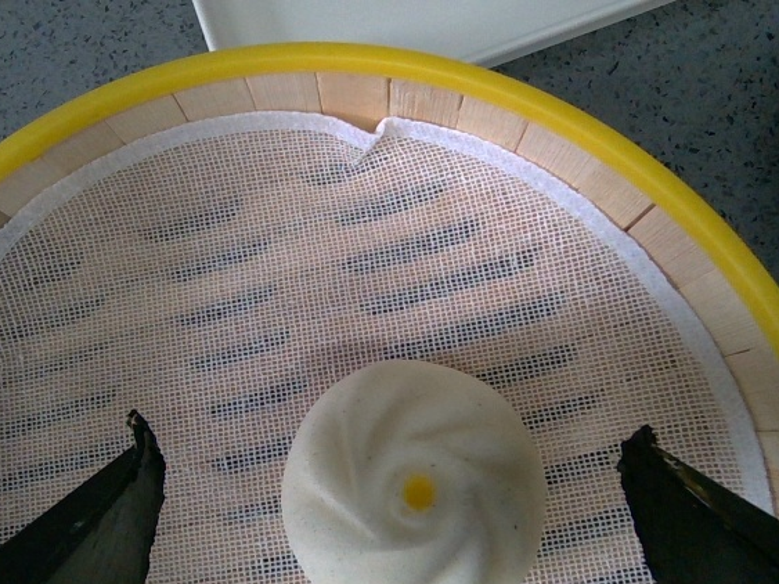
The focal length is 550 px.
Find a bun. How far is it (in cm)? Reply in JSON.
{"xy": [410, 516], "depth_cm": 10.3}
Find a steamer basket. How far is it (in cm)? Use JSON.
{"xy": [312, 62], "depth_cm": 12.5}
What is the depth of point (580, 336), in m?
0.140
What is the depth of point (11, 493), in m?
0.142
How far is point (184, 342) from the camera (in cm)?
14.9
